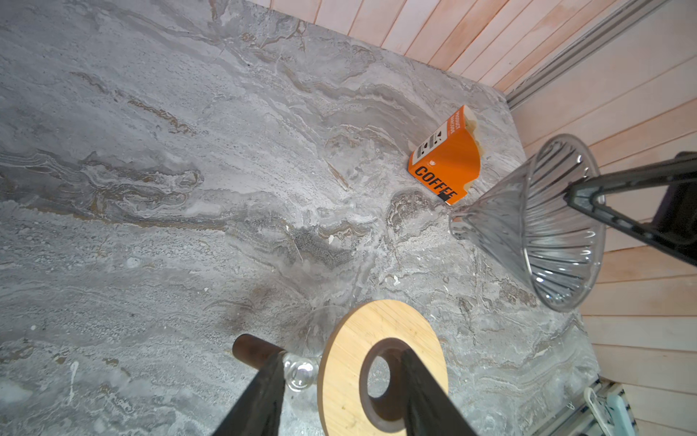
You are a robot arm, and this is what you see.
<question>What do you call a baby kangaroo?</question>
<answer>A joey</answer>
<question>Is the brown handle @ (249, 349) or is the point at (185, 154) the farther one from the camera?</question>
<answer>The point at (185, 154).</answer>
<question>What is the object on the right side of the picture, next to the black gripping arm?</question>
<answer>It is a clear, ribbed cone that looks like a funnel or coffee dripper.</answer>
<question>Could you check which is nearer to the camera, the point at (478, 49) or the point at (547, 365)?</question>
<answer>The point at (547, 365).</answer>
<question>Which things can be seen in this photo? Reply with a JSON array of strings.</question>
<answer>["orange coffee box", "clear ribbed cone", "black gripping arm", "round wooden piece with a hole", "brown handle", "clear ball", "dark gripper fingers", "grey marbled surface", "wooden planks"]</answer>
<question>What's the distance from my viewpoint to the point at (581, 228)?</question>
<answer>19.3 cm.</answer>
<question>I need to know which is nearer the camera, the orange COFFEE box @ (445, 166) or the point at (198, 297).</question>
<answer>The point at (198, 297).</answer>
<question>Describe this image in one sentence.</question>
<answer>A grey marbled surface beside wooden planks holds an orange coffee box, a round wooden piece with a hole and a brown handle with a clear ball, while a clear ribbed cone is by a black arm and dark gripper fingers reach in from below.</answer>
